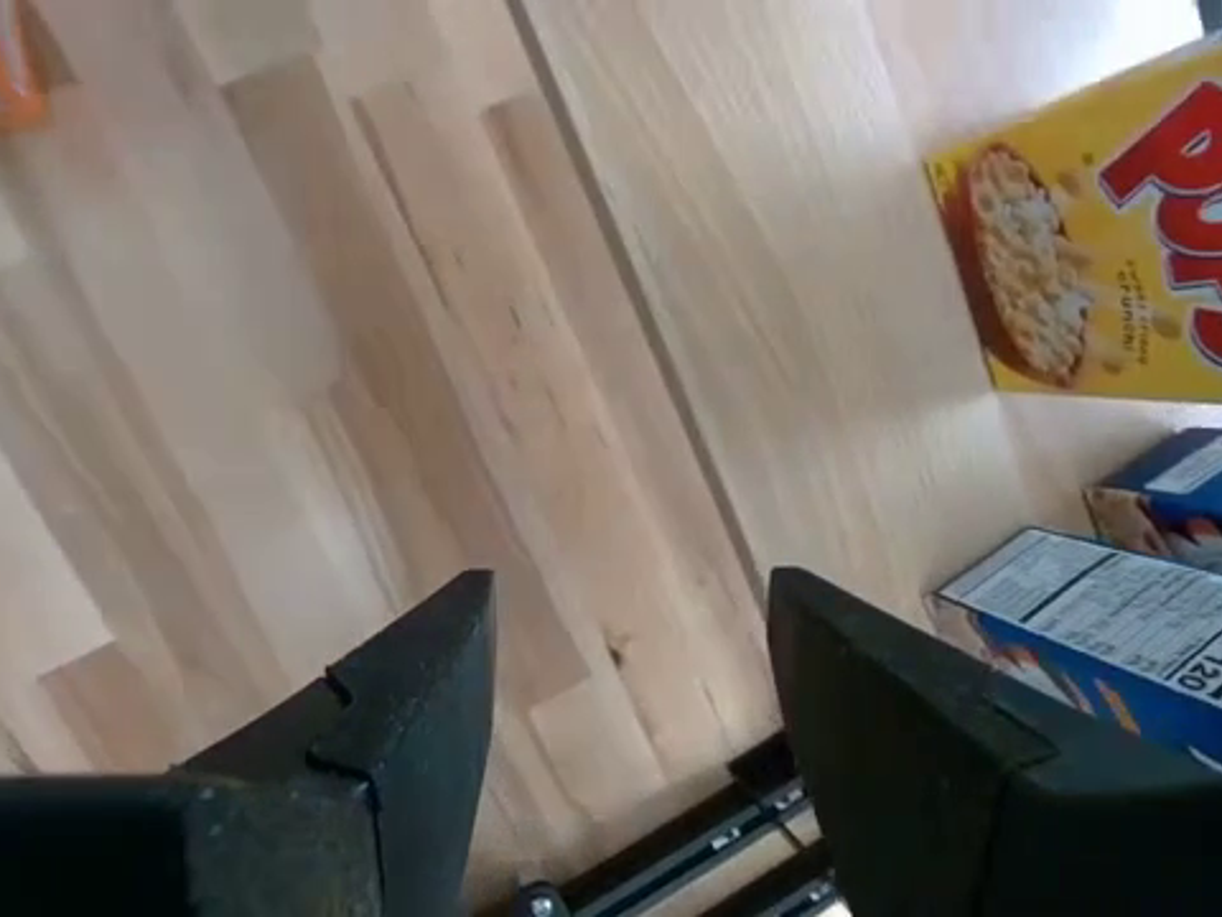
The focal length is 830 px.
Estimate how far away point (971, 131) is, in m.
0.23
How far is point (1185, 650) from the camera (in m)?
0.18
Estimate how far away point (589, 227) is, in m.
0.36
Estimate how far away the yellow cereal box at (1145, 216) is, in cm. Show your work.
Real span ≈ 7.4 cm
Endpoints: (1145, 67), (1145, 396)
Span in the image = 396 - 67 = 329 px
Distance from the camera = focal length * real span / span in the image = 830 * 7.4 / 329 = 18.7 cm
